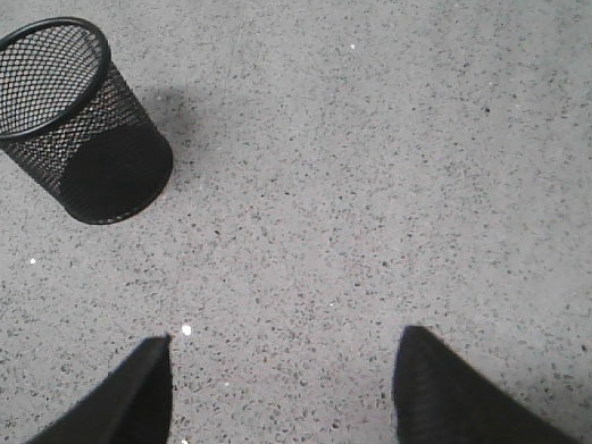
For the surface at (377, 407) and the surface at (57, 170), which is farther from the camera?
surface at (57, 170)

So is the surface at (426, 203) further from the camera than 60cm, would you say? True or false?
False.

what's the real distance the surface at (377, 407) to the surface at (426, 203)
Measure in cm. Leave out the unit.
11.6

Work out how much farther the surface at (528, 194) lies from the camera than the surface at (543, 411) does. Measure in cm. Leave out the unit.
5.5

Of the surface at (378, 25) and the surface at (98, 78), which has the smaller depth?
surface at (98, 78)

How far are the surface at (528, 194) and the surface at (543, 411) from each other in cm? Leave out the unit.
11.4

